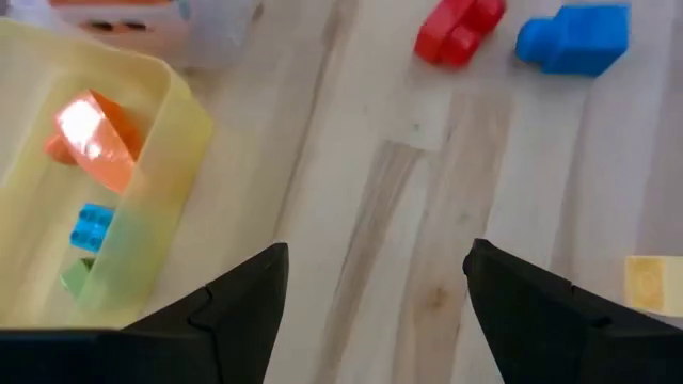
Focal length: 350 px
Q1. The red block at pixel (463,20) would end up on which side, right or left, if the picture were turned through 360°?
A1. Right

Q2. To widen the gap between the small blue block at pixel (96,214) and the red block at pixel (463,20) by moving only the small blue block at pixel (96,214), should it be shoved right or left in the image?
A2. Left

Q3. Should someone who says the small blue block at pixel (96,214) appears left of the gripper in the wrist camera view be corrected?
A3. No

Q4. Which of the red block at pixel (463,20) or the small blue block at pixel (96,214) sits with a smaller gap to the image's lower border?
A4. The small blue block

